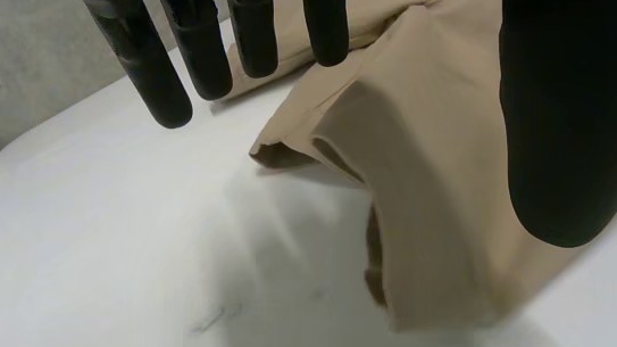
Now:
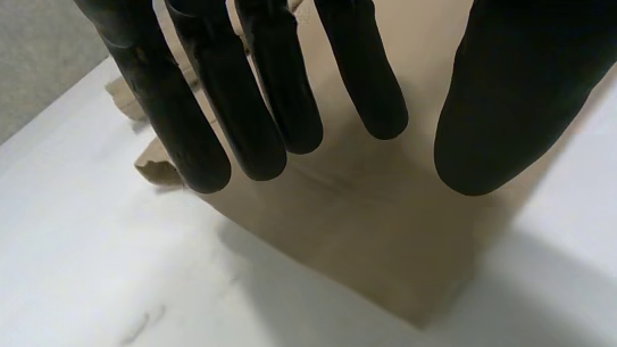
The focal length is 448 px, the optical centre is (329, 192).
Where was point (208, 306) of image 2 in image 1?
[288, 315]
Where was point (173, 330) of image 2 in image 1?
[249, 331]
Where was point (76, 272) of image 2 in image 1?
[151, 246]
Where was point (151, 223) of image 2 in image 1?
[233, 215]
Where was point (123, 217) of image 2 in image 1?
[203, 202]
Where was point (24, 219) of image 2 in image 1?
[101, 179]
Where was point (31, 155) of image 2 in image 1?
[111, 117]
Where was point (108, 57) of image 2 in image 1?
hidden
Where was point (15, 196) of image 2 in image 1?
[93, 154]
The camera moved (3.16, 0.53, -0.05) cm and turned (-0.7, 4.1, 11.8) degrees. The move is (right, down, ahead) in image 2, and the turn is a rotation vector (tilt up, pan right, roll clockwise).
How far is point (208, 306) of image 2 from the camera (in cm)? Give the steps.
Same point in image 1: (288, 315)
Lens distortion: small
With the camera's turn undone = (288, 315) rotated by (0.7, -4.1, -11.8) degrees = (282, 319)
Shift in x = 282 - 208 = 74 px
Pixels from centre = 282 - 329 = -47 px
Depth = (focal length * move right - pixels from centre * move ahead) / shift = (448 * 3.16 - (-47) * (-0.05)) / 74 = (1415.68 - 2.35) / 74 = 1413.33 / 74 = 19.1 cm
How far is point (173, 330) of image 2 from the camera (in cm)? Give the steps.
Same point in image 1: (249, 331)
Lens distortion: small
With the camera's turn undone = (249, 331) rotated by (0.7, -4.1, -11.8) degrees = (246, 344)
Shift in x = 246 - 173 = 73 px
Pixels from centre = 246 - 329 = -83 px
Depth = (focal length * move right - pixels from centre * move ahead) / shift = (448 * 3.16 - (-83) * (-0.05)) / 73 = (1415.68 - 4.15) / 73 = 1411.53 / 73 = 19.3 cm
